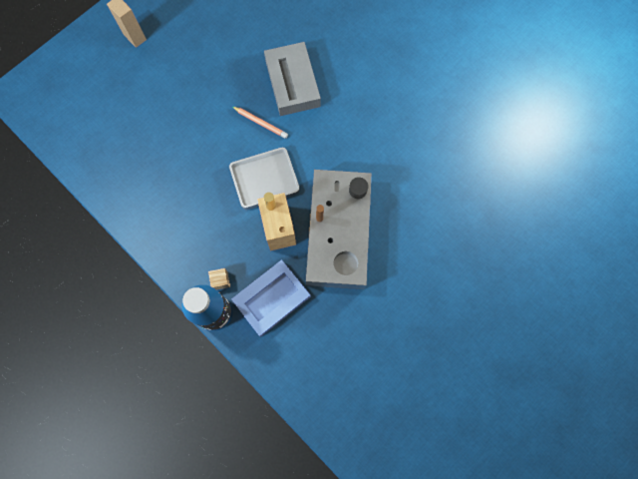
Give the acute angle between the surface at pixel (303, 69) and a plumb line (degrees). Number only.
90

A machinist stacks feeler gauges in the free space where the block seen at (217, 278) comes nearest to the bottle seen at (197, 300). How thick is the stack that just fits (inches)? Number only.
0.3

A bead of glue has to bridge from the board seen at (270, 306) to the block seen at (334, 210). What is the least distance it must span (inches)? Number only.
0.2

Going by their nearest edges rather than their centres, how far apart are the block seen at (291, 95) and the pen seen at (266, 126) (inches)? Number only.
0.9

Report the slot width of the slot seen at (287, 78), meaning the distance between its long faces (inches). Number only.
0.5

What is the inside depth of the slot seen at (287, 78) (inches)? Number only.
0.3

